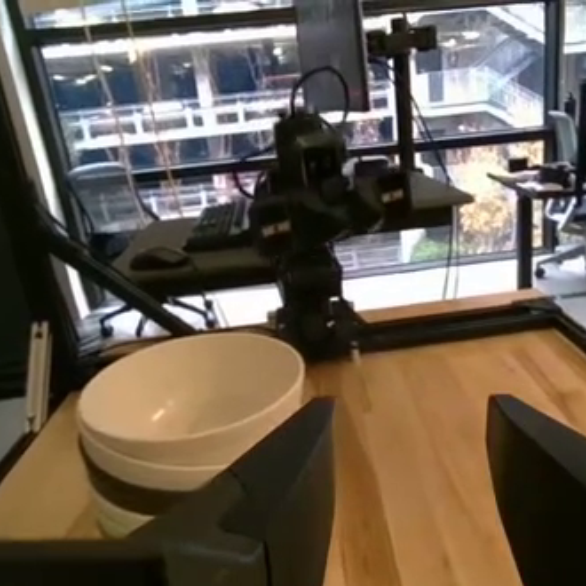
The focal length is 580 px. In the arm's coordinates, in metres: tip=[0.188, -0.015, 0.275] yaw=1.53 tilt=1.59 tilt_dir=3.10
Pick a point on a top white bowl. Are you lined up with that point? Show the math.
Top white bowl: pixel (182, 405)
Going straight down, the gripper lands: below the picture
Error right in the picture ~ -0.161 m
Error up in the picture ~ 0.297 m
Picture right, in the arm's axes = (cos(yaw), sin(yaw)) = (cos(1.53), sin(1.53)) = (0.041, 0.999)
Picture up, in the arm's axes = (-sin(yaw), cos(yaw)) = (-0.999, 0.041)
Move = error right * picture right + error up * picture up = -0.161 * (0.041, 0.999) + 0.297 * (-0.999, 0.041) = (-0.303, -0.149) m
Goal = tip + move = (0.188, -0.015) + (-0.303, -0.149) = (-0.115, -0.164) m
Distance to move = sqrt((-0.303)**2 + (-0.149)**2) = 0.338 m
Lined up (within 0.02 m)? 0.338 >= 0.02, so no
